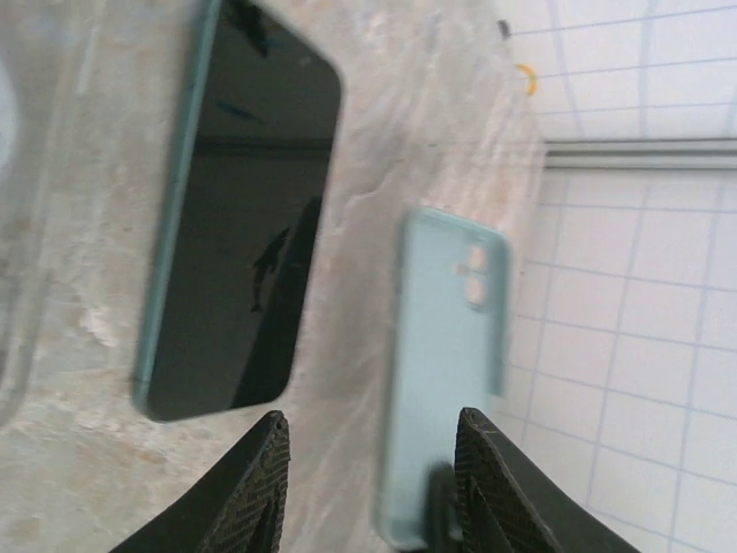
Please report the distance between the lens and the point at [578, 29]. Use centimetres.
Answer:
40.1 cm
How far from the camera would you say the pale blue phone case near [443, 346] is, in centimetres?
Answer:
22.8 cm
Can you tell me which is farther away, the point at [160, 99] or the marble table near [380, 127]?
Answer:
the marble table near [380, 127]
